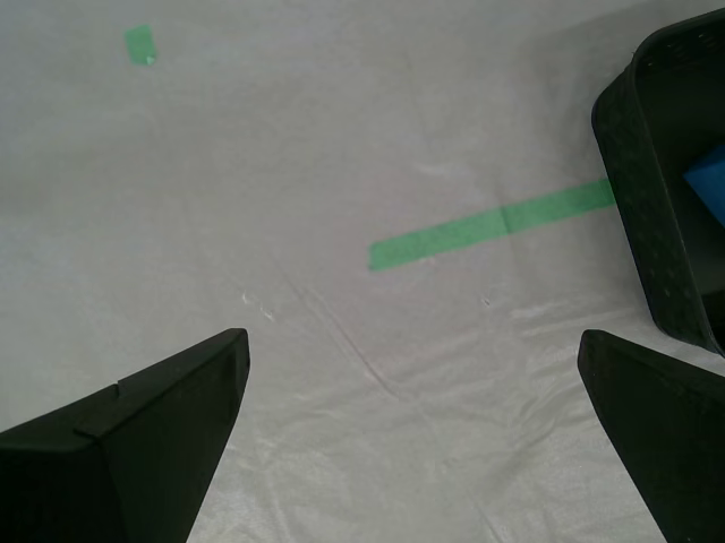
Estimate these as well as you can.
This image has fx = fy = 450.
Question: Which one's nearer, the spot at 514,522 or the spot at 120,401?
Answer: spot at 120,401

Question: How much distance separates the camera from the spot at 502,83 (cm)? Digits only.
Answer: 29.3

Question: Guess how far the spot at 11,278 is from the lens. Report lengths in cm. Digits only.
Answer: 30.2

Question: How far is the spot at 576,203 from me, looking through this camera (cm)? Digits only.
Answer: 29.2

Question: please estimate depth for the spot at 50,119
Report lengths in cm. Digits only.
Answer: 30.1

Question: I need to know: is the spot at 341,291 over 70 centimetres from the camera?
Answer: Nope

